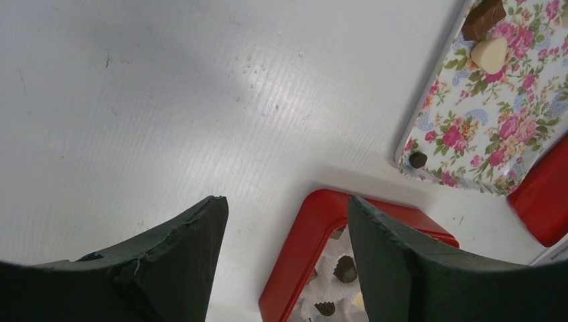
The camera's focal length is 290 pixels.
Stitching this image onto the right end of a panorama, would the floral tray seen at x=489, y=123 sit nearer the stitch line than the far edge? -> No.
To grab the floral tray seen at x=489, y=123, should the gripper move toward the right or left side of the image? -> Right.
